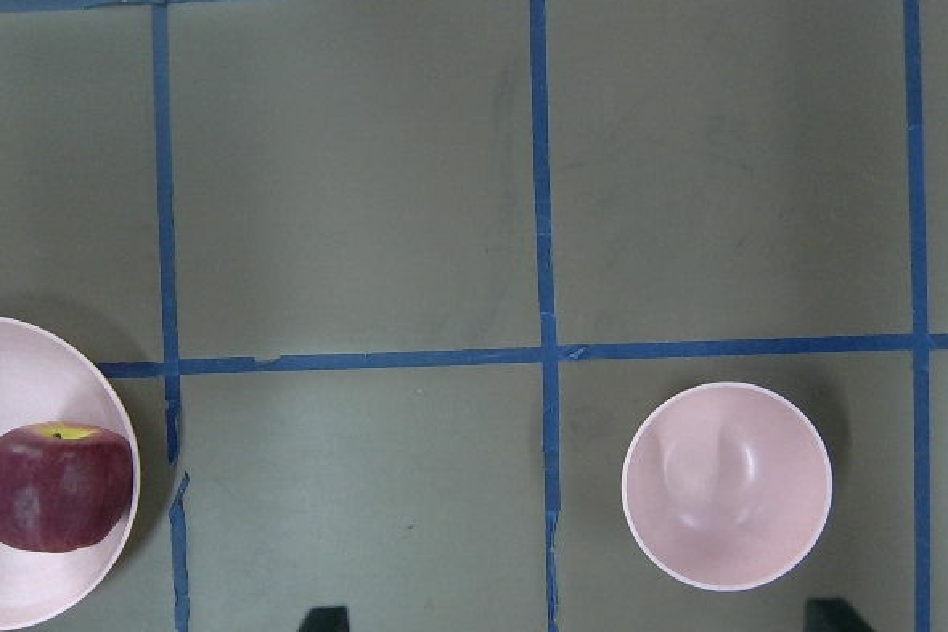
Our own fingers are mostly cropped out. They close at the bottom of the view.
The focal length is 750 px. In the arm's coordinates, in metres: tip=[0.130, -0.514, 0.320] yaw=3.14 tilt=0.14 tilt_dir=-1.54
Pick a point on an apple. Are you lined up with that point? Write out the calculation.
Apple: at (66, 473)
Where the gripper would land: (544, 458)
Error right in the picture ≈ -0.263 m
Error up in the picture ≈ 0.006 m (measured in the arm's xy plane; from this camera angle, the point appears below the landing spot)
Picture right, in the arm's axes = (cos(yaw), sin(yaw)) = (cos(3.14), sin(3.14)) = (-1.000, 0.002)
Picture up, in the arm's axes = (-sin(yaw), cos(yaw)) = (-0.002, -1.000)
Move = error right * picture right + error up * picture up = -0.263 * (-1.000, 0.002) + 0.006 * (-0.002, -1.000) = (0.263, -0.007) m
Goal = tip + move = (0.130, -0.514) + (0.263, -0.007) = (0.393, -0.521) m
Length of the move = sqrt(0.263^2 + (-0.007)^2) = 0.263 m
Lined up (within 0.02 m)? 0.263 >= 0.02, so no
